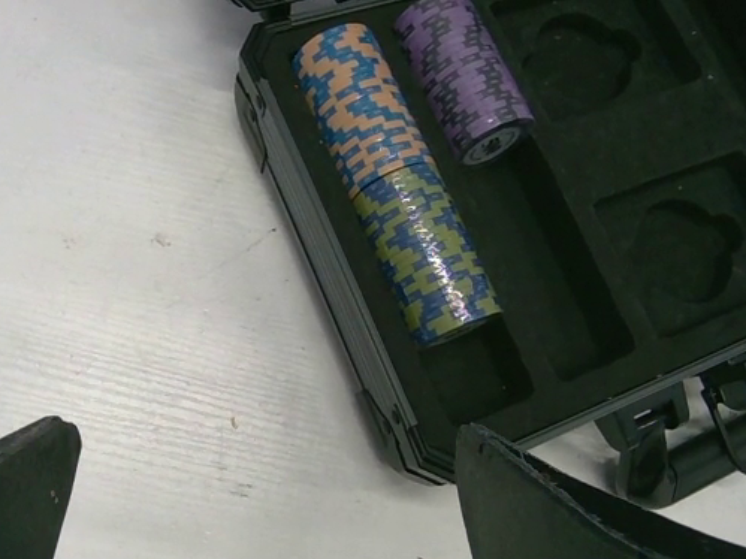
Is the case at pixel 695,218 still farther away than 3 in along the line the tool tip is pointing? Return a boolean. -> True
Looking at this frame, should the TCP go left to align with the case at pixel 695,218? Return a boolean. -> False
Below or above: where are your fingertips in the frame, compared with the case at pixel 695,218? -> Below
